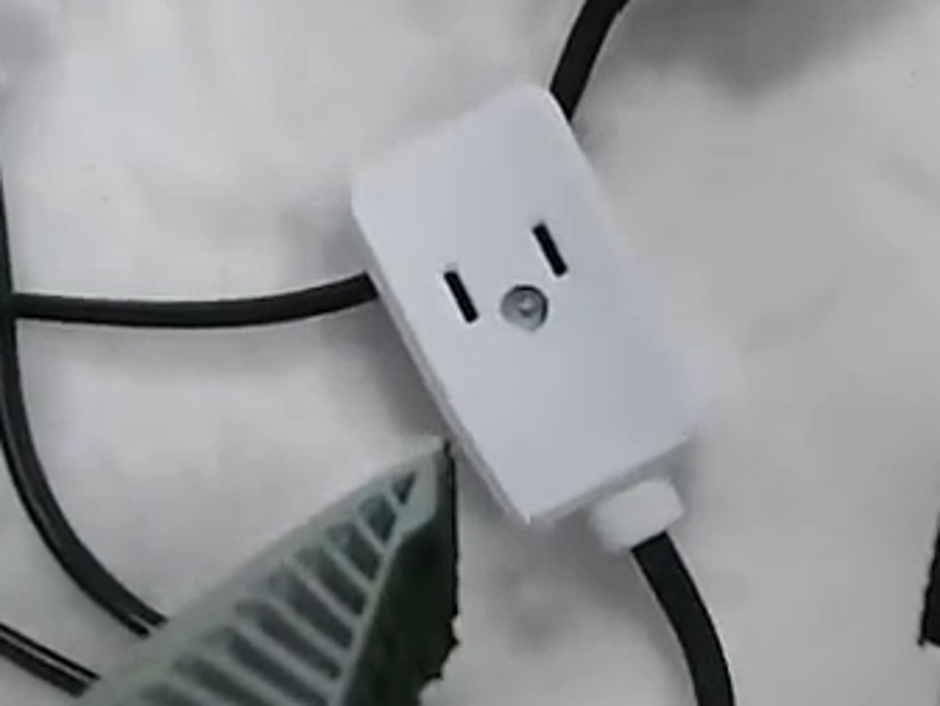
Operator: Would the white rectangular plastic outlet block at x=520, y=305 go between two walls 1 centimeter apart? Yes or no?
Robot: No.
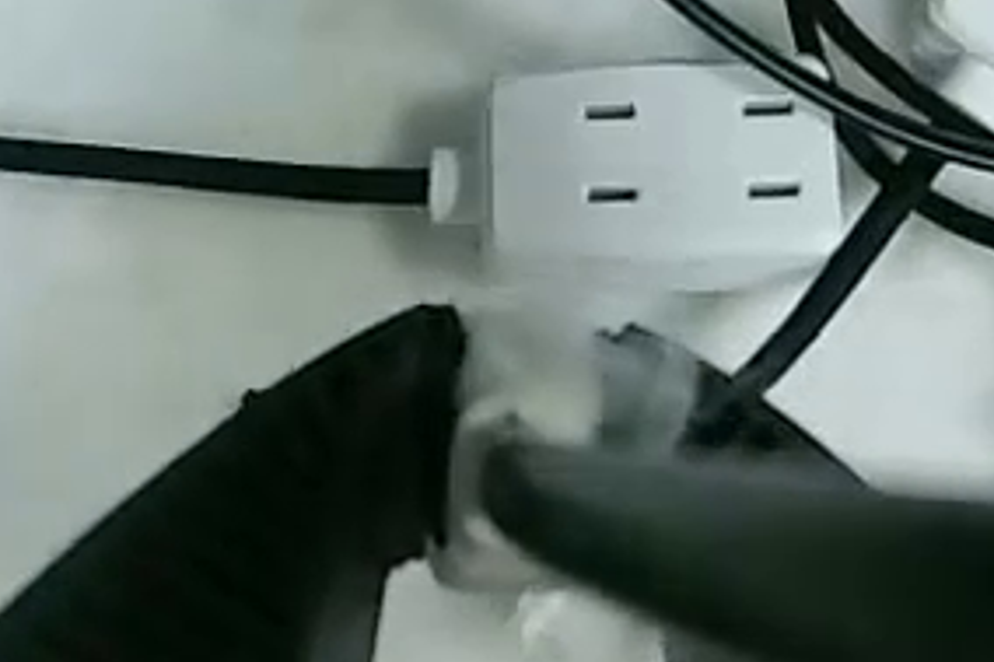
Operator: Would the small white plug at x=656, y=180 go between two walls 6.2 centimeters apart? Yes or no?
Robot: Yes.
